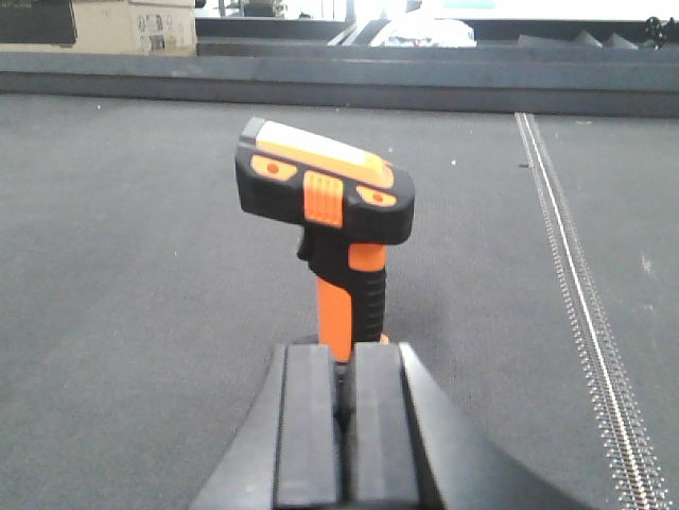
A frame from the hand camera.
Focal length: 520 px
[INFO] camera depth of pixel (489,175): 67.4 cm.
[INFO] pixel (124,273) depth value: 50.8 cm.
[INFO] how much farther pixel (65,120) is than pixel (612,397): 54.0 cm.
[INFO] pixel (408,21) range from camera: 162.9 cm.
